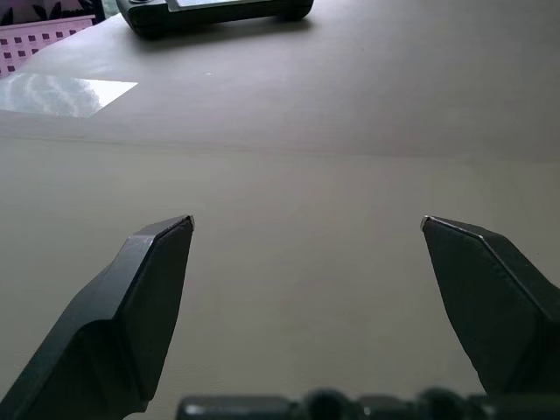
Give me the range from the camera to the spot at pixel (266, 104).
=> Approx. 27.0 centimetres.
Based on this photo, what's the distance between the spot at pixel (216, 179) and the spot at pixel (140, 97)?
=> Approx. 13.3 centimetres.
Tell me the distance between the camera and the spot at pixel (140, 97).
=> Approx. 28.6 centimetres.
